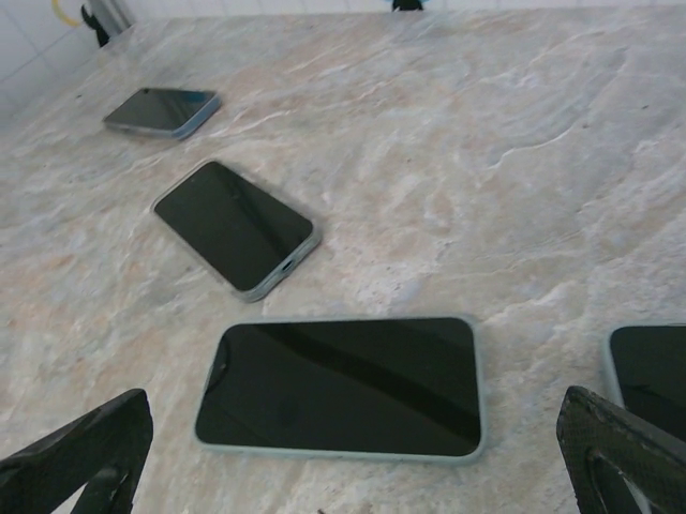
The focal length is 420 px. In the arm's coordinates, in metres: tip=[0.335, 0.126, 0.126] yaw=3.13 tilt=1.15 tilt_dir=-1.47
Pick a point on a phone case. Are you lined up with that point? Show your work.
Phone case: pixel (249, 450)
Spot straight below the gripper: (423, 500)
Gap right in the picture ≈ -0.081 m
Gap up in the picture ≈ 0.023 m
Picture right, in the arm's axes = (cos(yaw), sin(yaw)) = (cos(3.13), sin(3.13)) = (-1.000, 0.012)
Picture up, in the arm's axes = (-sin(yaw), cos(yaw)) = (-0.012, -1.000)
Move = gap right × picture right + gap up × picture up = -0.081 × (-1.000, 0.012) + 0.023 × (-0.012, -1.000) = (0.081, -0.024) m
Target = tip + move = (0.335, 0.126) + (0.081, -0.024) = (0.416, 0.102) m
Length of the move = √(0.081² + (-0.024)²) = 0.084 m
Lined up (within 0.02 m)? 0.084 ≥ 0.02, so no
